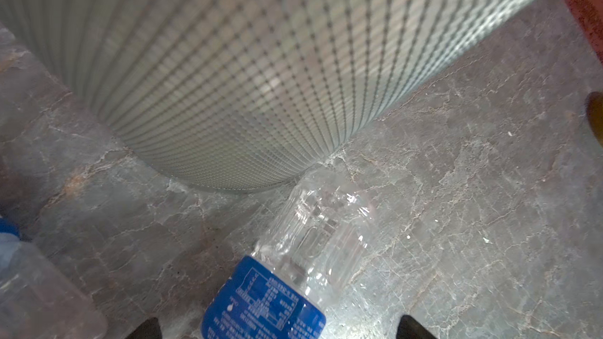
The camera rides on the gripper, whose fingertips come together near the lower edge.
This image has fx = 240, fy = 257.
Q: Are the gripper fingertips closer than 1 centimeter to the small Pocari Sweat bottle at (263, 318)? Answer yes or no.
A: No
